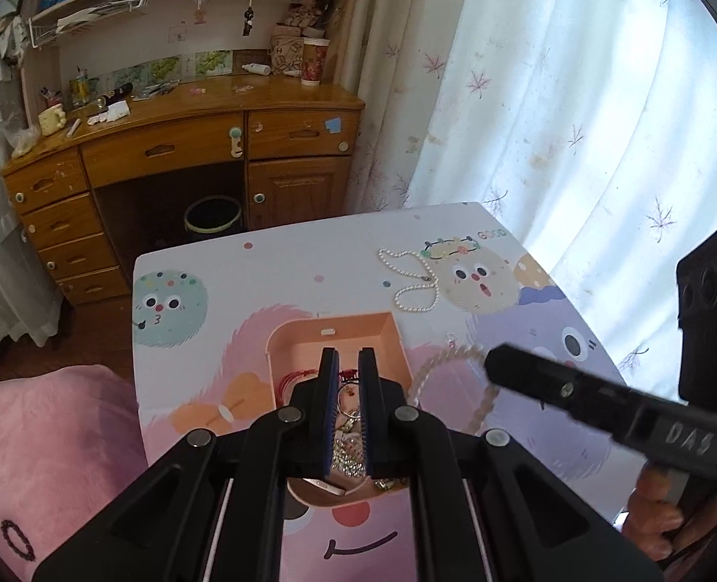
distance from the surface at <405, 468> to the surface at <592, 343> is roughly 536 mm
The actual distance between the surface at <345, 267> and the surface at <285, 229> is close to 114 mm.
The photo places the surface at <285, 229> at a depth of 433 mm.
